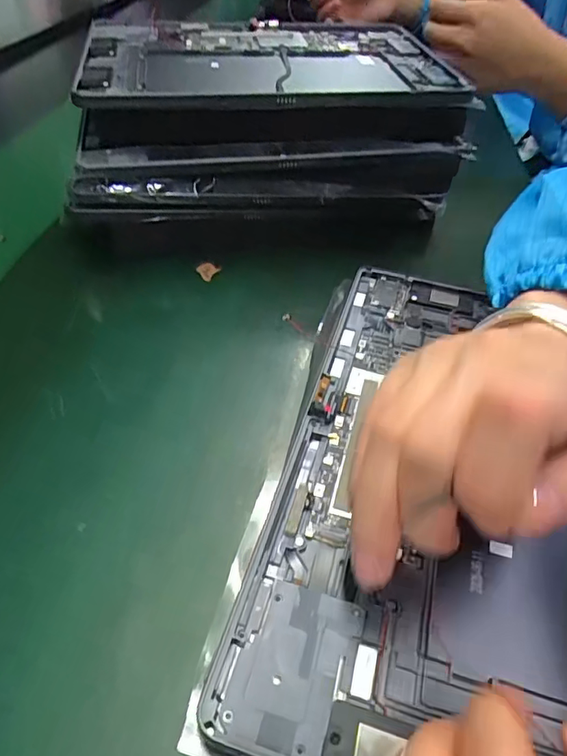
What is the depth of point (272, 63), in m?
0.36
